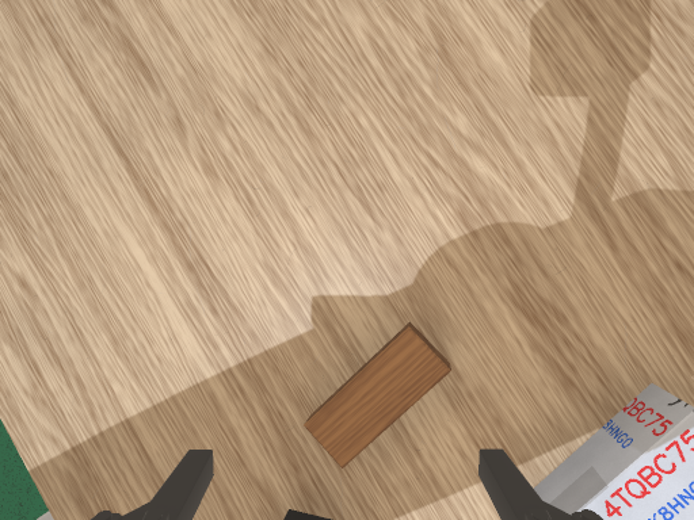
How far does the box at (632, 465) lie from the point of view of this shot in cm? Just the number.
22.2
whats closer to the camera the surface at (60, 264) or the block at (377, 394)
block at (377, 394)
Judging from the image, how far is the block at (377, 394) from the box at (632, 465) in cm? Just the number.
13.9
For this image, determine the depth of the surface at (590, 290). [cm] Just the number.
26.5
How far back from the lens is the surface at (231, 343) in cm? Just the number.
31.0
does the surface at (502, 387) exceed 10 centimeters in distance from the camera
yes
